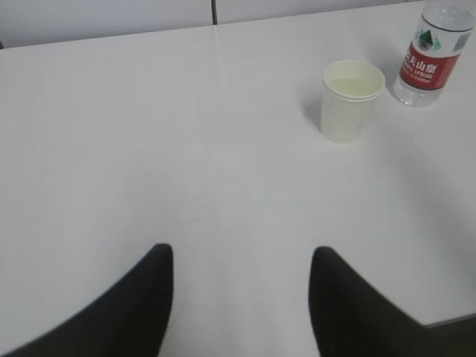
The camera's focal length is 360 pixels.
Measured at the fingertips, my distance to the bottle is 44.5cm.
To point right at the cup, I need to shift 11.7cm right and 0.1cm up.
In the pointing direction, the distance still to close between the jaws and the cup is 30.5cm.
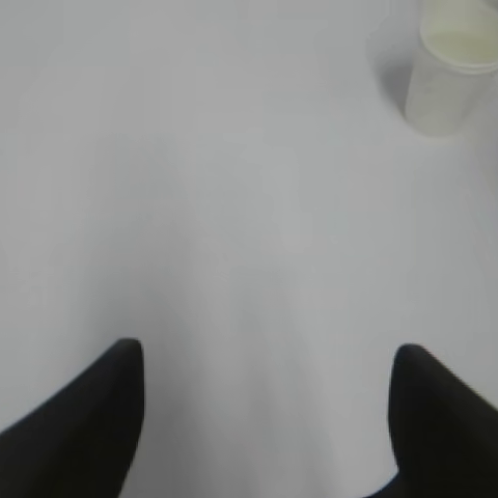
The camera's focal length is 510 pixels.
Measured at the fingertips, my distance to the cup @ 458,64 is 33.0cm.
